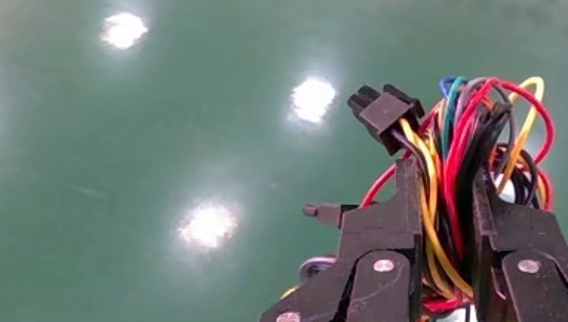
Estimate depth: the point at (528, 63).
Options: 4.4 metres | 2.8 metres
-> 2.8 metres
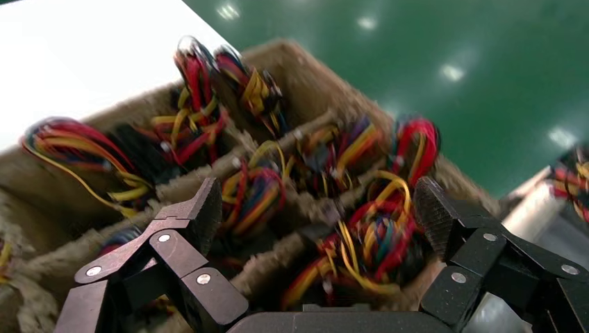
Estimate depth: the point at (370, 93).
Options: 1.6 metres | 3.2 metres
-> 1.6 metres
